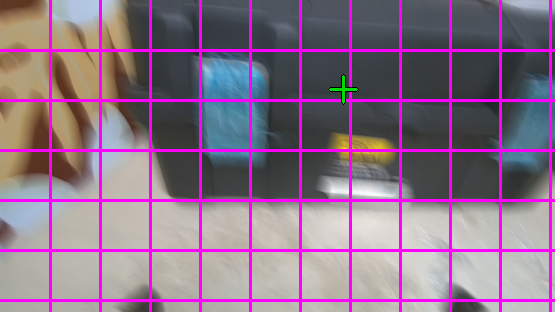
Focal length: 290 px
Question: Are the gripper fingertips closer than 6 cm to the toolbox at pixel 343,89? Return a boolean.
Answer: false

